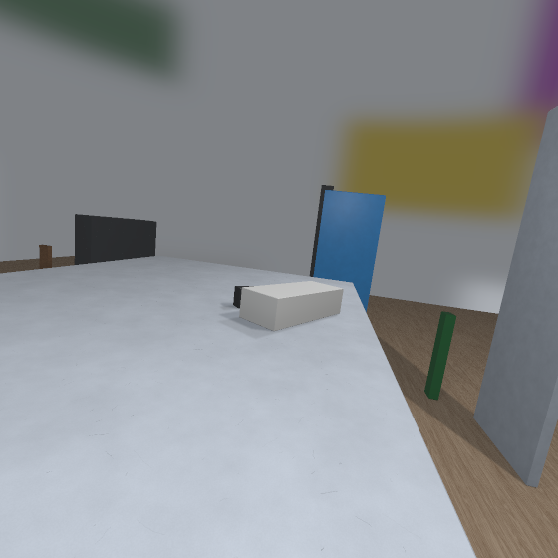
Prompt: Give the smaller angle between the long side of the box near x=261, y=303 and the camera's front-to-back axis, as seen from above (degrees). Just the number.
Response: 40

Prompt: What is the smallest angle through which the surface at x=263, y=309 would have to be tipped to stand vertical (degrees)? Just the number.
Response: 0

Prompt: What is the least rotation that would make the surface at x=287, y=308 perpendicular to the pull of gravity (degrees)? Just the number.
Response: 90

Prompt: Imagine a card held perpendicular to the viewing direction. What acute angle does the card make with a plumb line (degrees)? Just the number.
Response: 9

